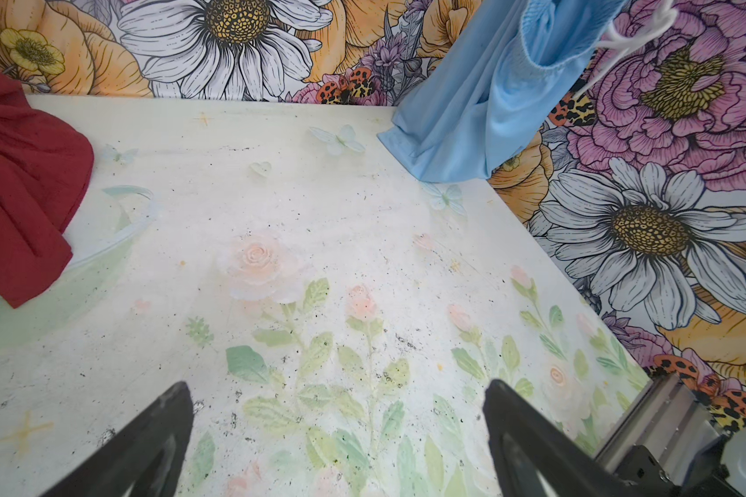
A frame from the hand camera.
How much left-right adjustment before the fingers are lined up with the red cloth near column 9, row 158? For the red cloth: 35.3 centimeters left.
In the approach direction, what's the distance between the fingertips and the red cloth? 25.9 centimeters more.
